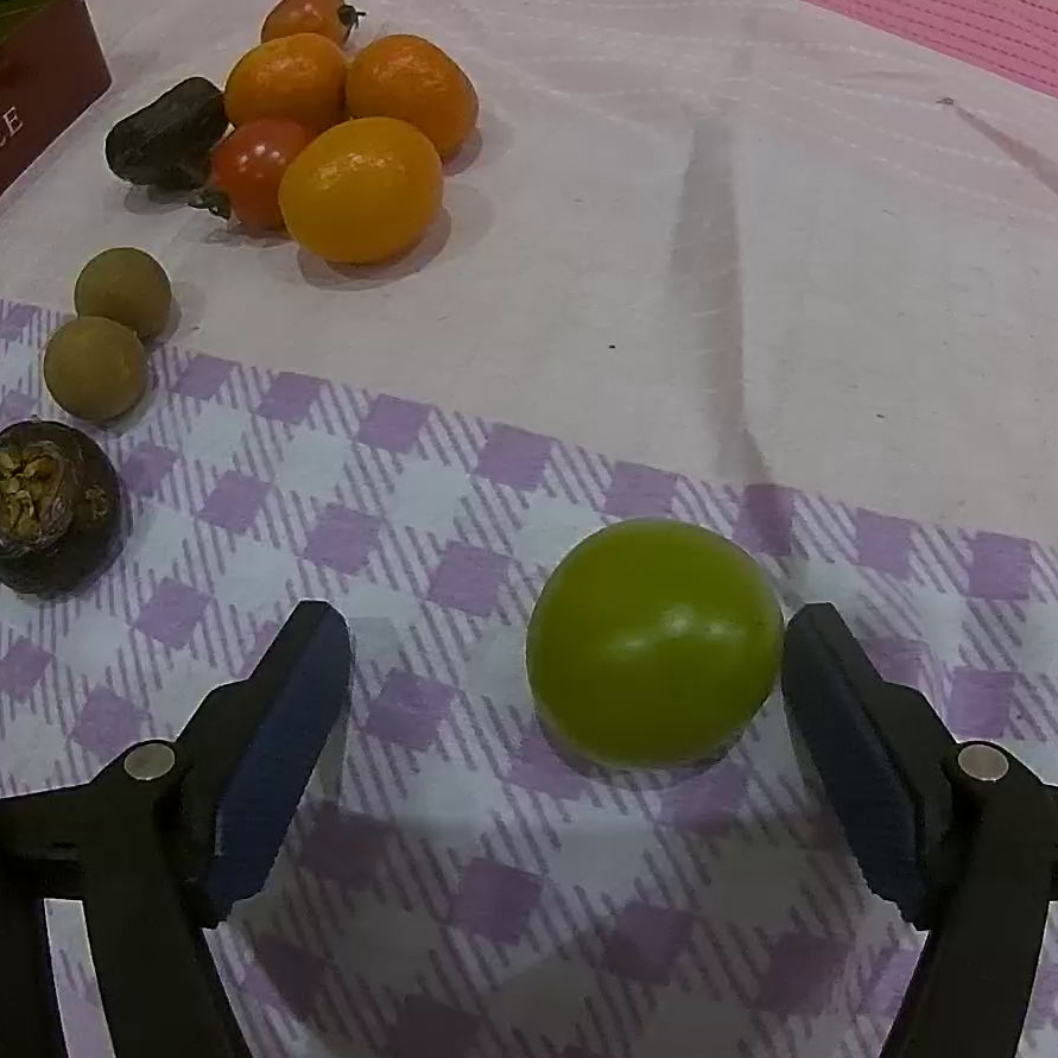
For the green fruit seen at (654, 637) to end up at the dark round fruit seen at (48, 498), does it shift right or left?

left

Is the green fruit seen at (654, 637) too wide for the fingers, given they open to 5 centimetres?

no

